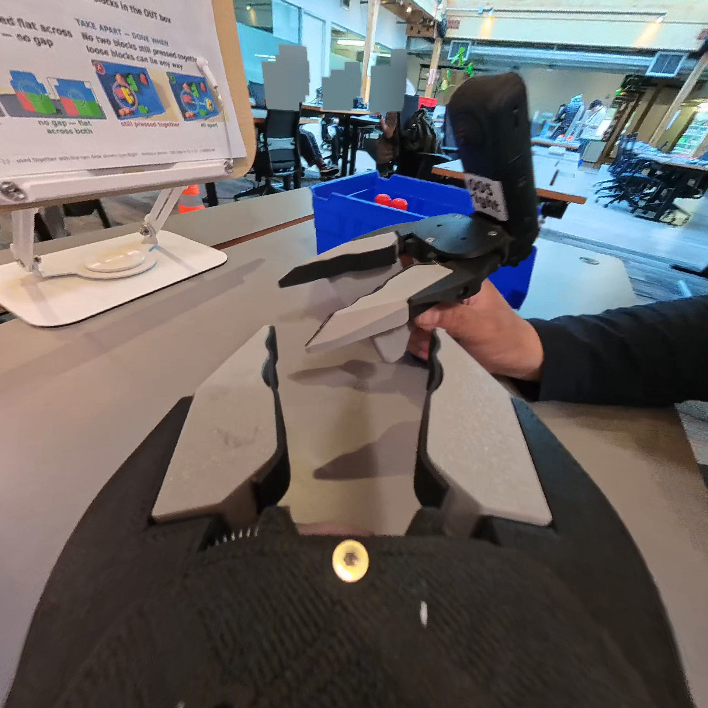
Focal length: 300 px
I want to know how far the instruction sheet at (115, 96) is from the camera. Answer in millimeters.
The depth is 247 mm.
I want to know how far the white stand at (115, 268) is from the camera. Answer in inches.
Close to 13.8 in.
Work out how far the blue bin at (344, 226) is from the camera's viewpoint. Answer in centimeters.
Approximately 38.9 cm.
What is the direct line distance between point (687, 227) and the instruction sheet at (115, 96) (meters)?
Straight line: 6.661 m.
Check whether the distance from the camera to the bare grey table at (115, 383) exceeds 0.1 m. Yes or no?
Yes.
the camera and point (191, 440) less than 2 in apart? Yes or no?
No.
